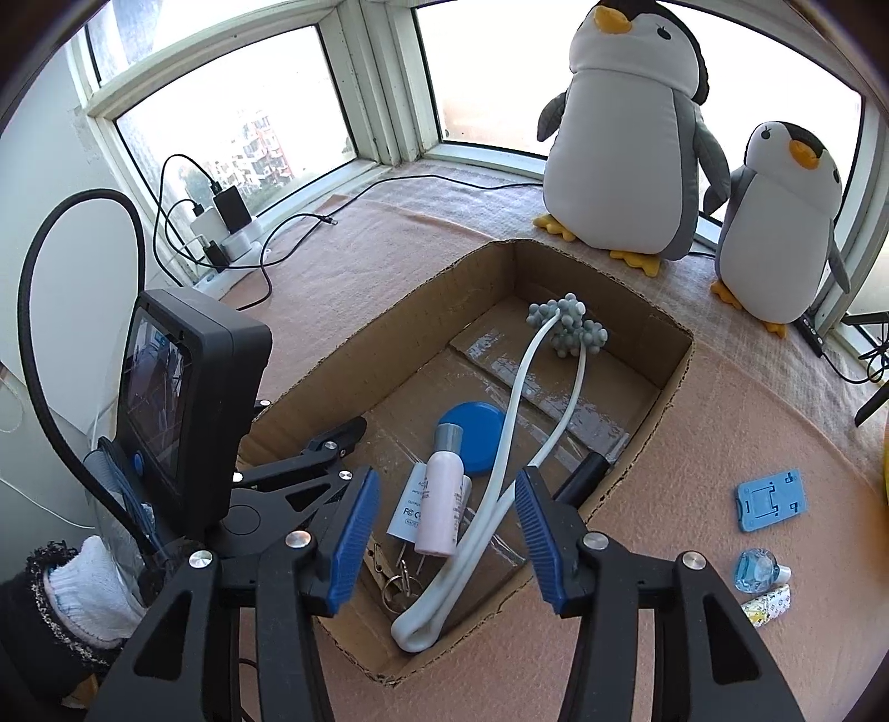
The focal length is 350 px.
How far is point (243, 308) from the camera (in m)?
0.359
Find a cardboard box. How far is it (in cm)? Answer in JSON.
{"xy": [452, 344], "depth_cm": 27.3}
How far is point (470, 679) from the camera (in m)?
0.148
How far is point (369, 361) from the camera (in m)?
0.234
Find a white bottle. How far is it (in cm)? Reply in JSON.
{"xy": [436, 532], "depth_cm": 15.6}
